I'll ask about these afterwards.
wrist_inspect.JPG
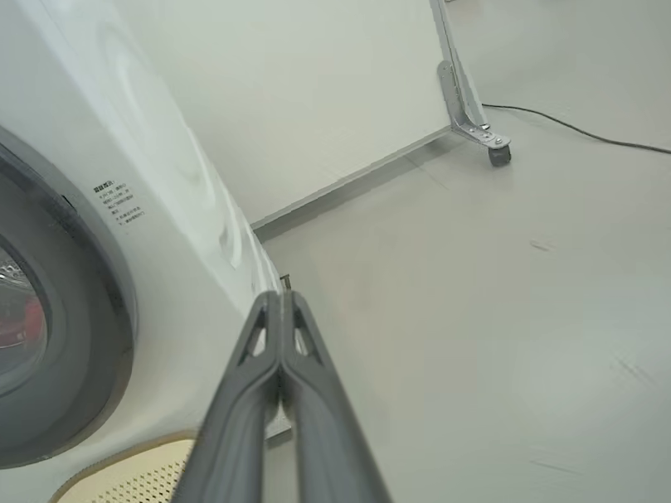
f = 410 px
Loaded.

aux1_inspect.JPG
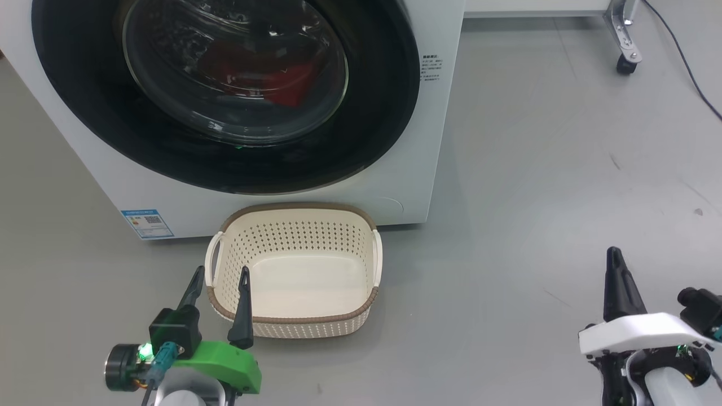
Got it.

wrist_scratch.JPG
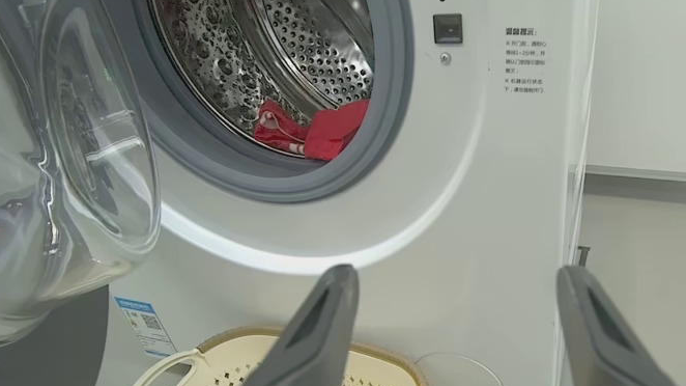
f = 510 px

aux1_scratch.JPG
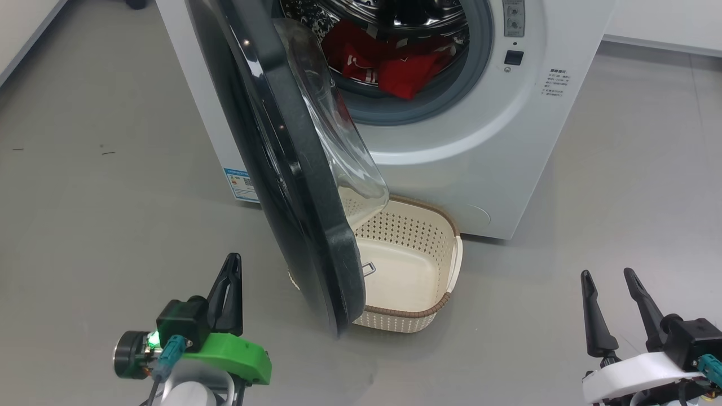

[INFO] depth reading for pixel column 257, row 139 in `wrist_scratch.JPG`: 60 centimetres.
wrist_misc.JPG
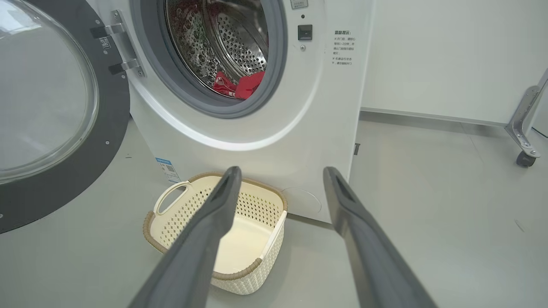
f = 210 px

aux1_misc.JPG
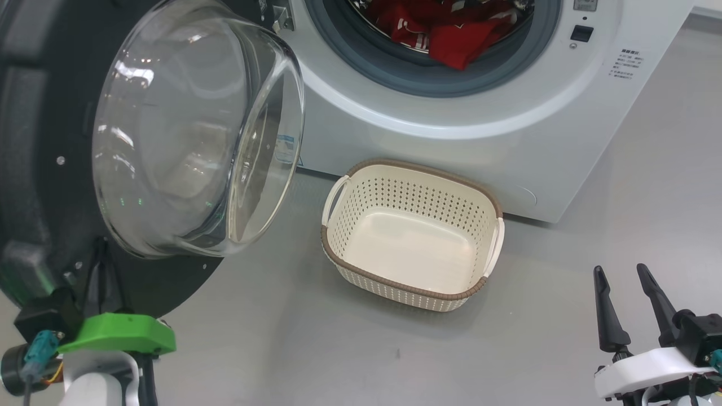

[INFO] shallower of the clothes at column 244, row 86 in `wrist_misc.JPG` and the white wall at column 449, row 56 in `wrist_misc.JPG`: The clothes.
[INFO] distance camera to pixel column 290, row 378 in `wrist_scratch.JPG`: 8 centimetres.
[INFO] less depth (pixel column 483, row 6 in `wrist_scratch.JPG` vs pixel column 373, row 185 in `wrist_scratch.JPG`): Pixel column 483, row 6 in `wrist_scratch.JPG`.
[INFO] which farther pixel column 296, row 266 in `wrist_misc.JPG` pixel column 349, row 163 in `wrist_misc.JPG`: Pixel column 296, row 266 in `wrist_misc.JPG`.
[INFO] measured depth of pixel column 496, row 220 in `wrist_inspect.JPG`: 87 centimetres.
